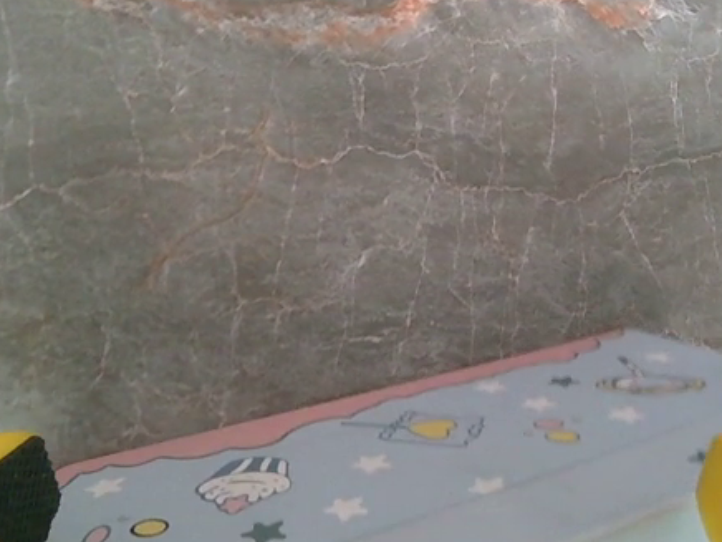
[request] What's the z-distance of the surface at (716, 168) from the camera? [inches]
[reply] Around 7.8 in.
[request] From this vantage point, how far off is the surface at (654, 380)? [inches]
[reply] Around 5.9 in.
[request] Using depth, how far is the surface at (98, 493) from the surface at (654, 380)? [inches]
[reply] Around 4.7 in.
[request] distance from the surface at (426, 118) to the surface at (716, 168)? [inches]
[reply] Around 4.1 in.
